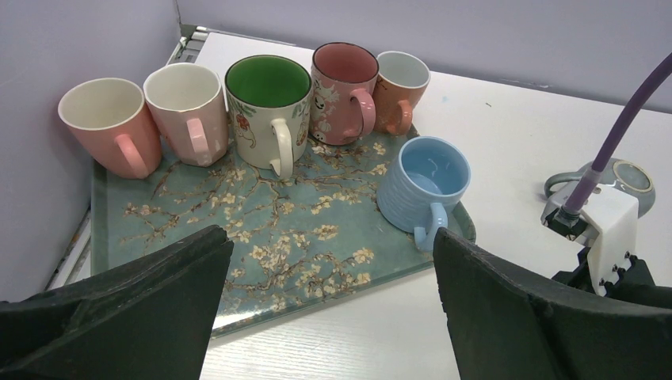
**Question:** Between the blue handle at pixel column 440, row 217 and the image centre, which has the smaller pixel x-coordinate, the object or the centre?
**Answer:** The centre

**Question:** Suppose two copies of the blue handle at pixel column 440, row 217 slid sideways at the same speed in opposite directions. Which way, left or right, is the one that exits the photo first going?
**Answer:** Right

**Question:** Trimming the picture strip by strip from its top, does the orange mug at pixel column 404, row 75 survive longer than the blue handle at pixel column 440, row 217?
**Answer:** No

